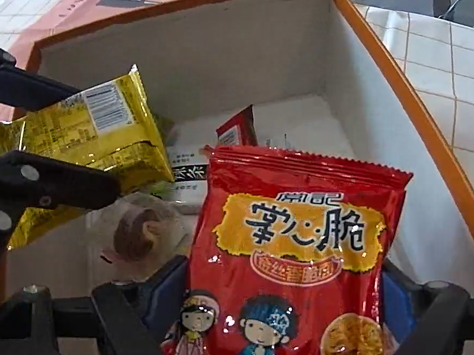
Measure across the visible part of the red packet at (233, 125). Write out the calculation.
Physical size ≈ 2.7 cm
Opposite edges: (219, 126), (253, 125)
Apparent size = √((253 - 219)² + (126 - 125)²) = 34 px
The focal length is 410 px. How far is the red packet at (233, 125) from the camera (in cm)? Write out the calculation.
Depth = focal length × physical size / apparent size = 410 × 2.7 / 34 = 32.6 cm
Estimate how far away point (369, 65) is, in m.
0.239
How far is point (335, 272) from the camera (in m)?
0.122
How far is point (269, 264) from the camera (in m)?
0.125
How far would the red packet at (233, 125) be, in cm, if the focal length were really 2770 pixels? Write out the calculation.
Depth = focal length × physical size / apparent size = 2770 × 2.7 / 34 = 220.0 cm
